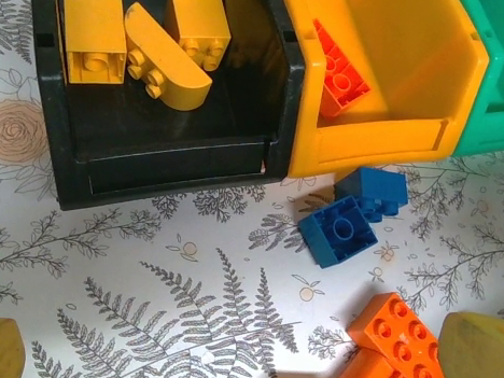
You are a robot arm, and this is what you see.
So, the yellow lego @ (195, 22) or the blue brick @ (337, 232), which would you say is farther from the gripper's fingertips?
the yellow lego
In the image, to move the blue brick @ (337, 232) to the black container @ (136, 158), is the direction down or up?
up
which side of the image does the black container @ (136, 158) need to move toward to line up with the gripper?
right
